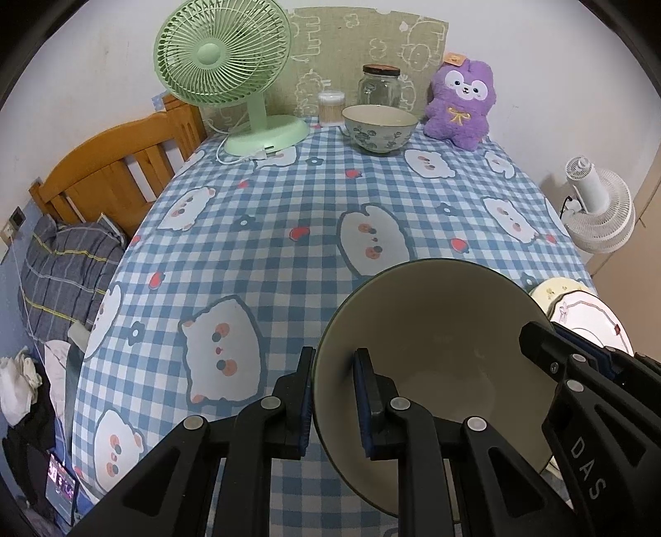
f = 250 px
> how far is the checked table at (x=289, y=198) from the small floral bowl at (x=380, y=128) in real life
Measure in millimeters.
Best guess: 167 millimeters.
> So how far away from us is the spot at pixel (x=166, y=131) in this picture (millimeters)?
Approximately 435 millimeters.
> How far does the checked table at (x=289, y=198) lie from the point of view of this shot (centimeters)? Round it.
Roughly 32 centimeters.
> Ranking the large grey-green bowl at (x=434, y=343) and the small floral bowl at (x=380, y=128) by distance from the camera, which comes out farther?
Farther: the small floral bowl
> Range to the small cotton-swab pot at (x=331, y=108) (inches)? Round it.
16 inches from the camera.
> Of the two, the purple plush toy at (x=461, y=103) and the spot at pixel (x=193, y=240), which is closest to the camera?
The spot at pixel (x=193, y=240) is nearer.
